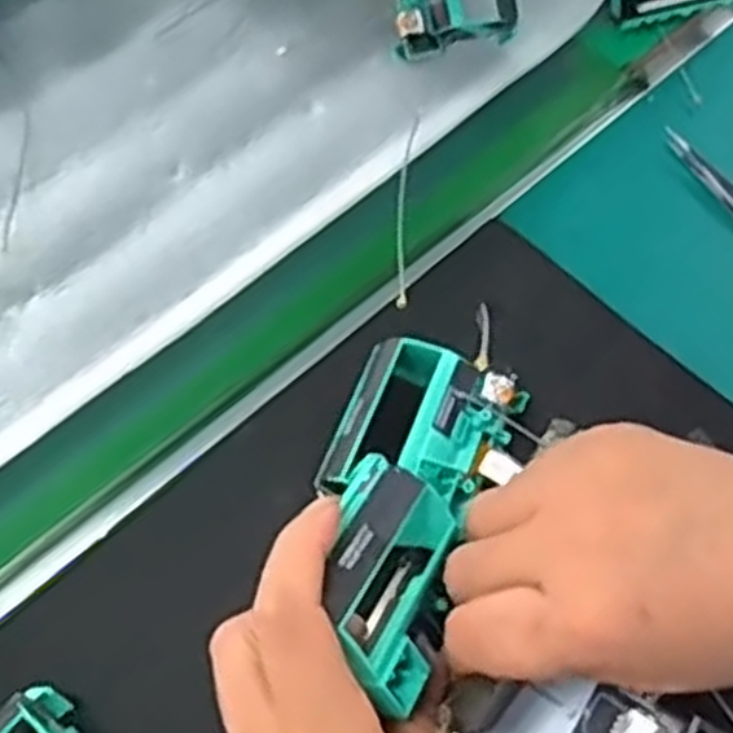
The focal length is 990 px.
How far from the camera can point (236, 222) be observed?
44.9 cm

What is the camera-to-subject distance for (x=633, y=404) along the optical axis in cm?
39.1

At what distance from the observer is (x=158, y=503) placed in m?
0.415

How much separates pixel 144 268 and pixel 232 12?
158 millimetres

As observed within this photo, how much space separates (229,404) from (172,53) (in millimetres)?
187

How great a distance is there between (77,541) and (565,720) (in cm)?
20.1

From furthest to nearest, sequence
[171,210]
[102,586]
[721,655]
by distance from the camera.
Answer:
[171,210] > [102,586] > [721,655]

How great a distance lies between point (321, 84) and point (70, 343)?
0.547ft

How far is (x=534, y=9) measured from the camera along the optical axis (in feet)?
1.605

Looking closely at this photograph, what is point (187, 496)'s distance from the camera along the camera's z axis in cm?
41.4

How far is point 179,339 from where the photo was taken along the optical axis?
43.3 cm

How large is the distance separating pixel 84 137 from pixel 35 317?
0.321 ft

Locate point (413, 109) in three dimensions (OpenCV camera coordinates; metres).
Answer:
(0.023, -0.122, 0.463)

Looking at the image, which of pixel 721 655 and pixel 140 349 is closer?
pixel 721 655

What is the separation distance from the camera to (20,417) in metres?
0.417

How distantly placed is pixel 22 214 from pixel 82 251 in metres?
0.036

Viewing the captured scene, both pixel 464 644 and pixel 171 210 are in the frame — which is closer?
pixel 464 644

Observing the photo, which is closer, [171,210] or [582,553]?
[582,553]

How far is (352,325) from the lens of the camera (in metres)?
0.433

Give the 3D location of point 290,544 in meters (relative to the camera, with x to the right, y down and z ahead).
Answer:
(-0.020, 0.051, 0.295)

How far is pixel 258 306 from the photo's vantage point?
1.439ft

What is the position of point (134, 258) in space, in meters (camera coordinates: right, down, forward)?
(-0.098, -0.048, 0.446)

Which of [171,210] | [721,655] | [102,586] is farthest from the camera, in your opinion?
[171,210]
